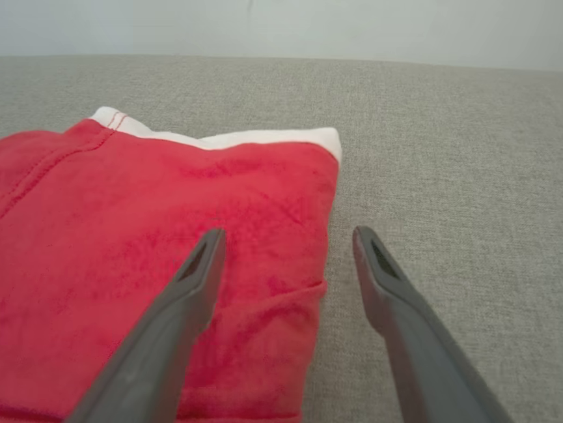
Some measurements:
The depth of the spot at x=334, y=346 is 125 mm.
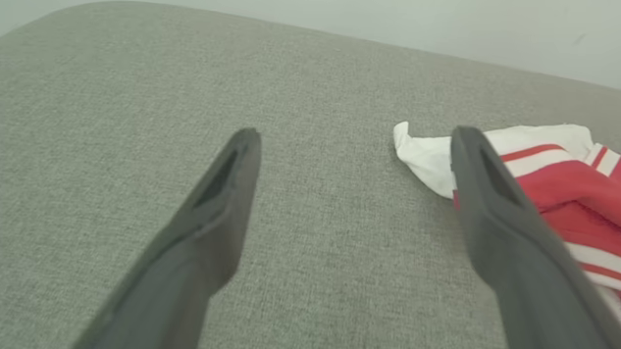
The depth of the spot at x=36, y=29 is 412 mm.
